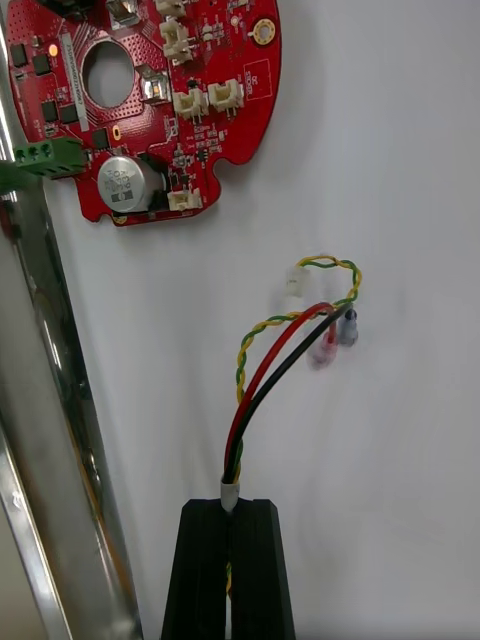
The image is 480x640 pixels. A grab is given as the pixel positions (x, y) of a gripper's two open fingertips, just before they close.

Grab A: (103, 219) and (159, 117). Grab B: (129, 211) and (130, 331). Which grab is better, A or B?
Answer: A

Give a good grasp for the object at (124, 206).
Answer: [[120, 240], [193, 142]]

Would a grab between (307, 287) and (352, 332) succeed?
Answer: Yes

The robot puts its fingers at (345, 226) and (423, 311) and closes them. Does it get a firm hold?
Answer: No

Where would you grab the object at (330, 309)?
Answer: [[264, 311], [315, 373]]

